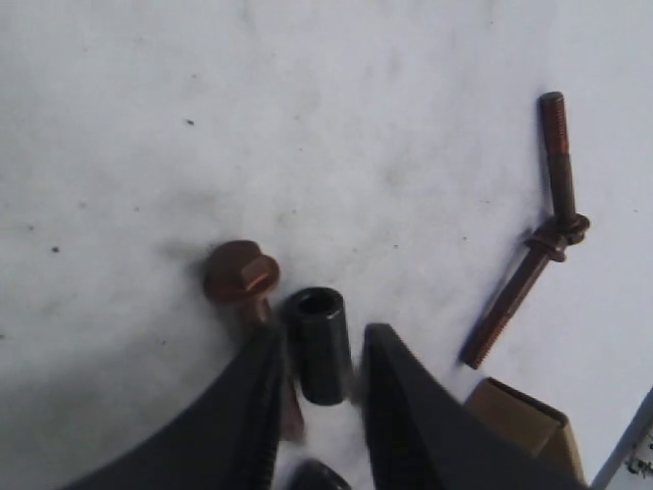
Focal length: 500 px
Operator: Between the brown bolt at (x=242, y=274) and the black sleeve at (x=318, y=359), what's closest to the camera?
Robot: Should be the brown bolt.
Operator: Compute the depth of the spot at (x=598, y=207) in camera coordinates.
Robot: Its depth is about 0.28 metres.
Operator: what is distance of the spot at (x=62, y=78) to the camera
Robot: Its depth is about 0.10 metres.
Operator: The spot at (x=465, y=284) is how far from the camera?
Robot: Maybe 0.22 metres.
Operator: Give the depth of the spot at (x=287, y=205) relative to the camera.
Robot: It's 0.15 metres away.
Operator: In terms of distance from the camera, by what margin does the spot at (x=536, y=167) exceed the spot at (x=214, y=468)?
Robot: The spot at (x=536, y=167) is farther by 0.16 metres.
